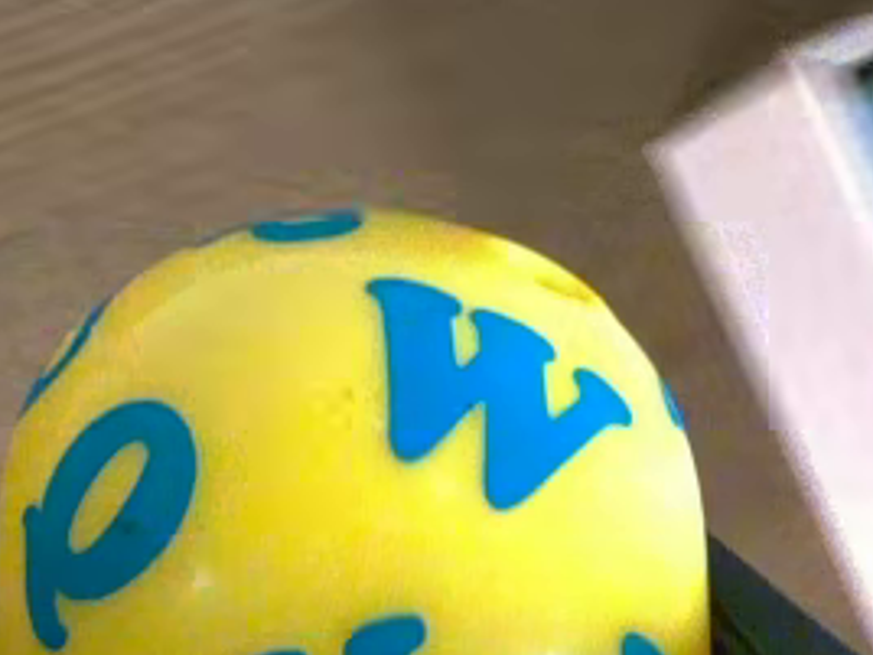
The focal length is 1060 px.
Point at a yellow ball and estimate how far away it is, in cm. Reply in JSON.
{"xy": [356, 529], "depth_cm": 6.7}
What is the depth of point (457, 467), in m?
0.070
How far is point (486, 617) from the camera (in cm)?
6.6
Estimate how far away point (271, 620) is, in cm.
6.5
